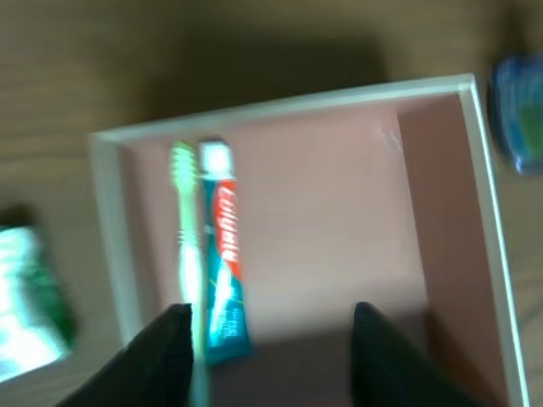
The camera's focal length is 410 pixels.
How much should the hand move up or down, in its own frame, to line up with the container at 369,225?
down 3.5 in
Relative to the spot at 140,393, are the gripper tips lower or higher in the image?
higher
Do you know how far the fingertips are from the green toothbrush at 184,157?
approx. 7.5 in
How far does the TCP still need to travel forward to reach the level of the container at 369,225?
approx. 7.2 in
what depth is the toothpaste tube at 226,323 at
approx. 11.0 in
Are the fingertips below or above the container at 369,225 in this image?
below
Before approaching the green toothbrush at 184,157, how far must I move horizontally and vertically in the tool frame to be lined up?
left 2.0 in; down 1.4 in
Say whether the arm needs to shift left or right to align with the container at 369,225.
right
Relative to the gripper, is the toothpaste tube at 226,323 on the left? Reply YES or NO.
YES
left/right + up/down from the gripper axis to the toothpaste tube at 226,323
left 0.9 in; down 5.5 in
